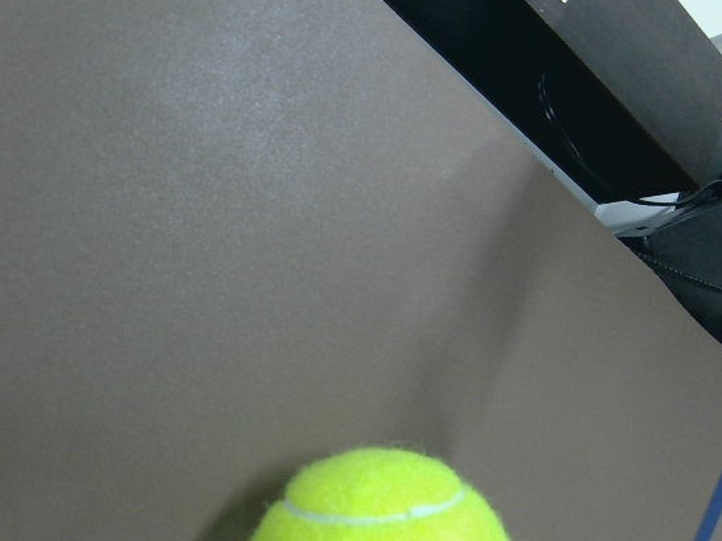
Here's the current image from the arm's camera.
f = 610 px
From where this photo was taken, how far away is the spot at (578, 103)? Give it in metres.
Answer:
0.318 m
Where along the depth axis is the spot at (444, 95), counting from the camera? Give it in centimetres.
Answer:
21.6 cm
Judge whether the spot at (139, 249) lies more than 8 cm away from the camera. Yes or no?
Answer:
Yes
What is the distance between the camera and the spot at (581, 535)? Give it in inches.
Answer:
9.6 in
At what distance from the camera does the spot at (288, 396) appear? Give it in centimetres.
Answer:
18.5 cm
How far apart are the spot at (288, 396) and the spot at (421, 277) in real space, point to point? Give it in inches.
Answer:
2.4 in
